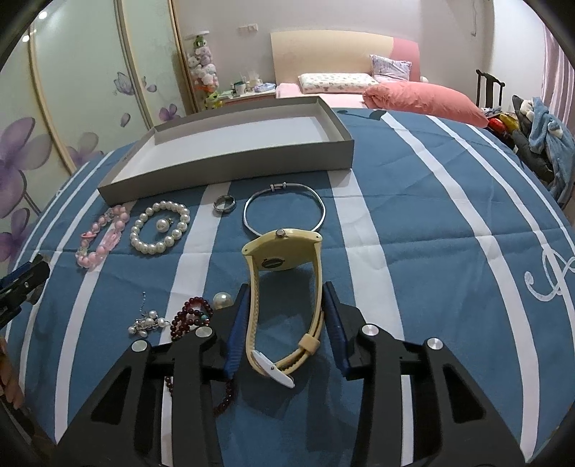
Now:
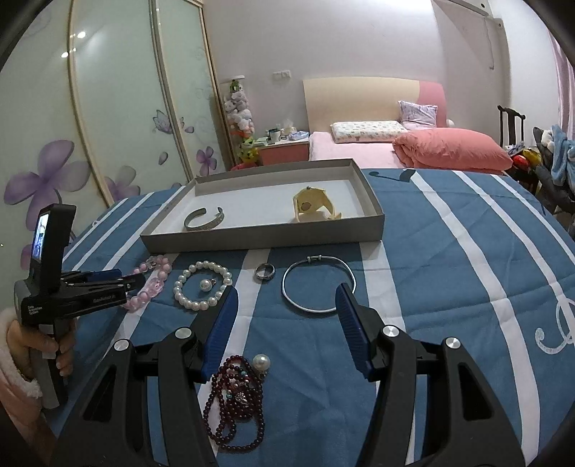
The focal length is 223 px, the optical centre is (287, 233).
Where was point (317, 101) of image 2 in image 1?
[285, 53]
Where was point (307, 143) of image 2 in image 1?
[274, 94]
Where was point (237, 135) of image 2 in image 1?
[201, 90]
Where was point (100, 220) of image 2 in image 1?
[63, 188]
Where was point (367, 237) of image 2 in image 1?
[335, 165]
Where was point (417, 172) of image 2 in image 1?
[388, 113]
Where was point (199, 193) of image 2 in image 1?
[159, 141]
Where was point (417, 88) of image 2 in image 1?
[390, 44]
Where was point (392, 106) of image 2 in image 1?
[364, 60]
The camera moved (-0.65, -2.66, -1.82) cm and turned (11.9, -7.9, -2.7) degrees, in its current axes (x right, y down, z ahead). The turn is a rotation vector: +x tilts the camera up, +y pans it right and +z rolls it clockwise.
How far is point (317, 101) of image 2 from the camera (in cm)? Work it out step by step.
In image 1: (285, 53)
Lens distortion: too large to triangulate
Estimated depth ~ 183.0 cm
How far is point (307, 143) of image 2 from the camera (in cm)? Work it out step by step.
In image 1: (274, 94)
Lens distortion: too large to triangulate
Estimated depth ~ 181.6 cm
